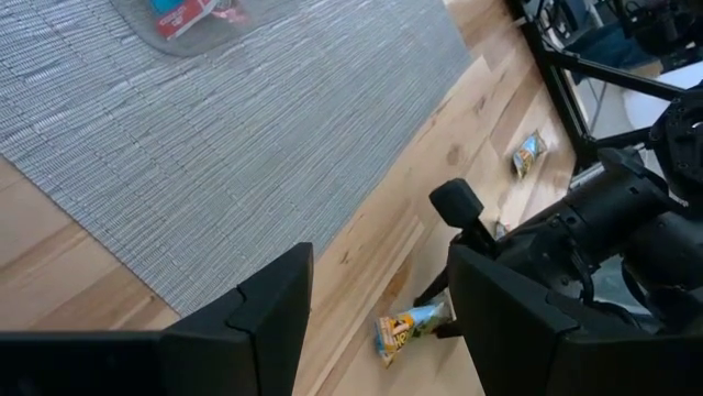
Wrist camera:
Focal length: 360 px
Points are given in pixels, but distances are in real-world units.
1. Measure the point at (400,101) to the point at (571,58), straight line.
0.476 m
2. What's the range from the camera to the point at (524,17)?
0.655 m
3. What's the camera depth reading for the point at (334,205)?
0.299 m
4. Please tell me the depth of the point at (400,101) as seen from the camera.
0.382 m
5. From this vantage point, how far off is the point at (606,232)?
0.262 m
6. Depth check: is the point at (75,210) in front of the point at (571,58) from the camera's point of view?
yes
